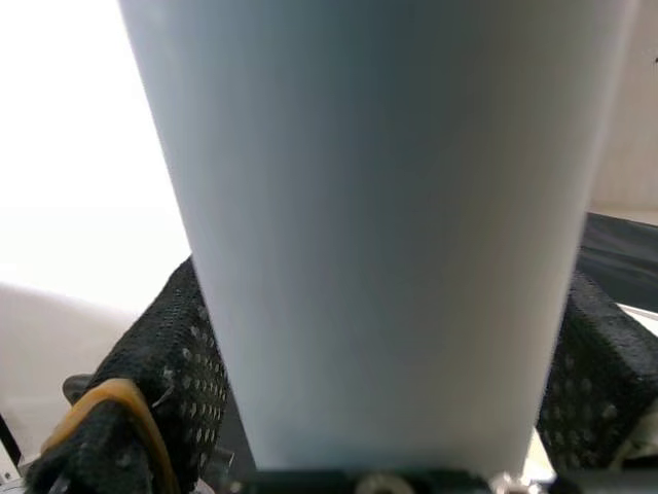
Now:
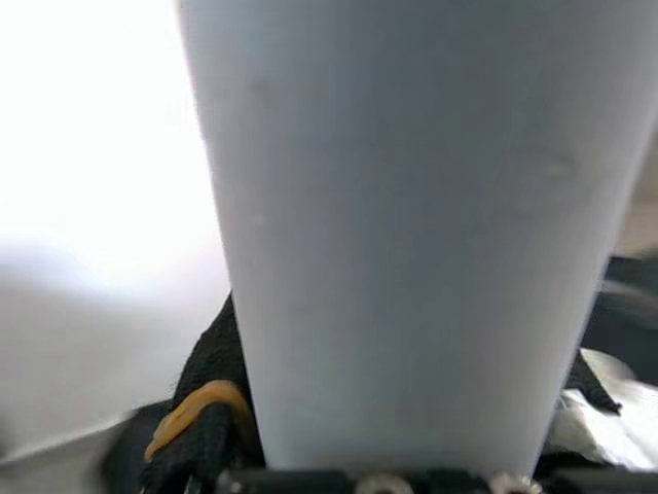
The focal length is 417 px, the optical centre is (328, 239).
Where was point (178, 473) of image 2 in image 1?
on the gripper
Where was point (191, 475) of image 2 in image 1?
on the gripper
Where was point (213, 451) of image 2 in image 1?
on the gripper
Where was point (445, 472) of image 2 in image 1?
on the gripper
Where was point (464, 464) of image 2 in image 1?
on the gripper
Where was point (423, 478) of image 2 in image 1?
on the gripper
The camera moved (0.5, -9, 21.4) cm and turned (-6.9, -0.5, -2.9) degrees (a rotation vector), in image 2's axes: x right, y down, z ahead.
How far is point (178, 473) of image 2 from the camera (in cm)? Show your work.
In image 1: it moves with the camera, so can't triangulate
Estimated depth ~ 6.4 cm
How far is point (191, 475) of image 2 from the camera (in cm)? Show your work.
In image 1: it moves with the camera, so can't triangulate
Estimated depth ~ 6.4 cm
